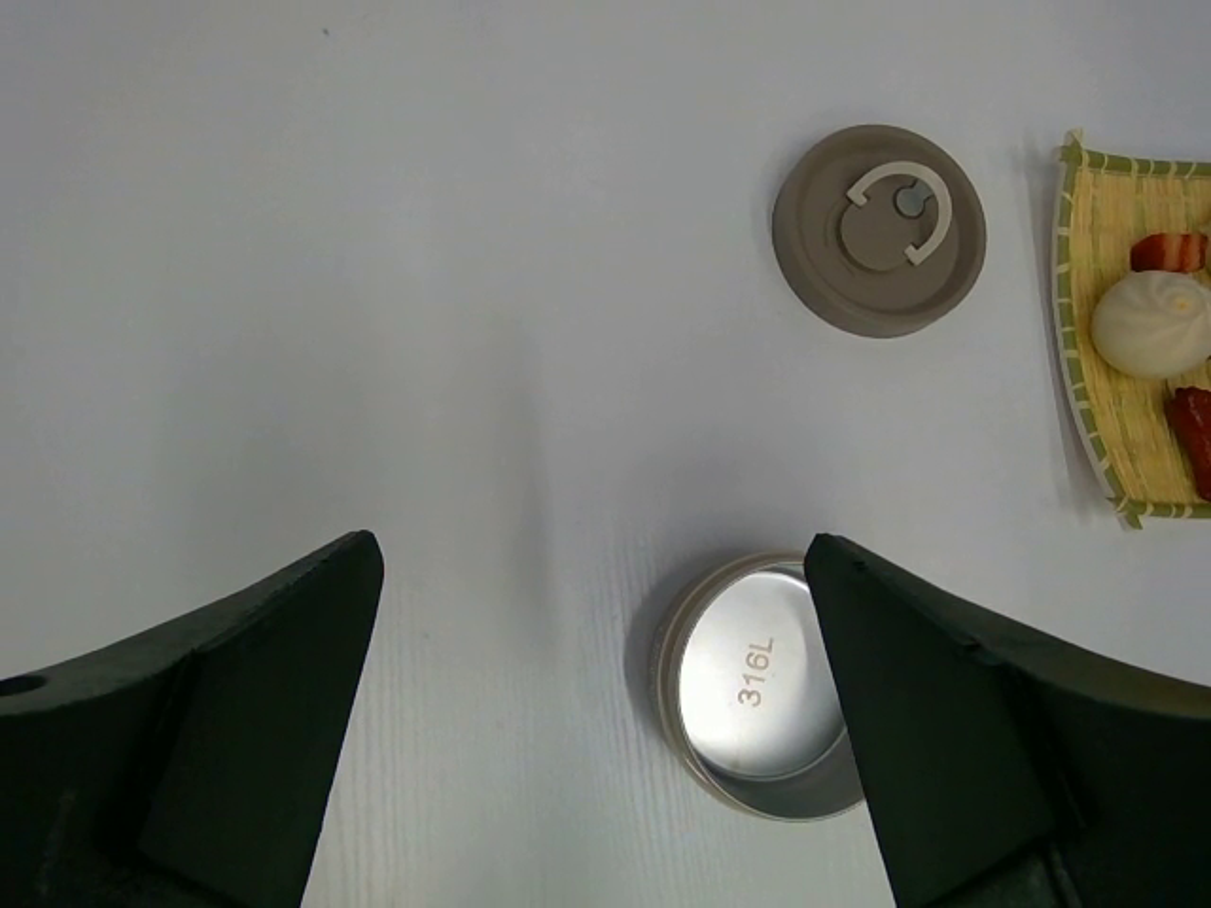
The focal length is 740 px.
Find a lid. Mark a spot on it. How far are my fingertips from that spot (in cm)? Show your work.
Where the fingertips would meet: at (598, 556), depth ~ 14.9 cm
Lid: at (880, 237), depth ~ 38.9 cm
Forward = object depth - fingertip depth = 38.9 - 14.9 = 24.0 cm
Right of the fingertips ~ 14.6 cm
Down from the fingertips ~ -13.8 cm
Total distance = sqrt(forward**2 + right**2 + down**2) = sqrt(24.0**2 + 14.6**2 + (-13.8)**2) = 31.3 cm
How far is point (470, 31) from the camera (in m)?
0.388
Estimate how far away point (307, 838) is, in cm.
11.3
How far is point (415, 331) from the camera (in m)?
0.362
